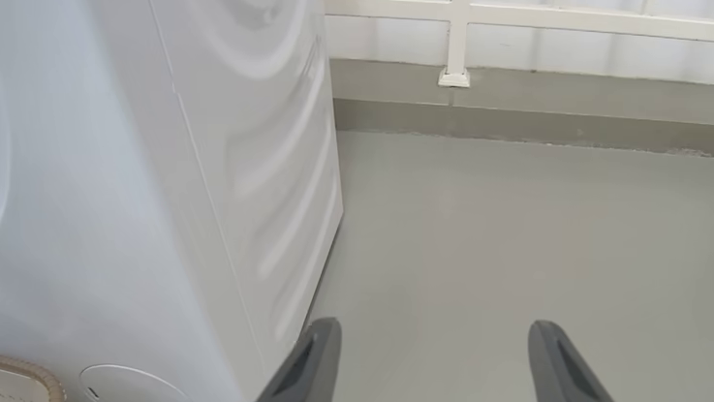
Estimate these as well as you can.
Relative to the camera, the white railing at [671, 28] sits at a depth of 0.89 metres.
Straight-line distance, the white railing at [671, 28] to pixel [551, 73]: 0.25 metres.
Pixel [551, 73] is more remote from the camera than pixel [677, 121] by 0.21 metres.
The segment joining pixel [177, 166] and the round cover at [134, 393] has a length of 0.25 metres.
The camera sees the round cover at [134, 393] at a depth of 0.44 metres.
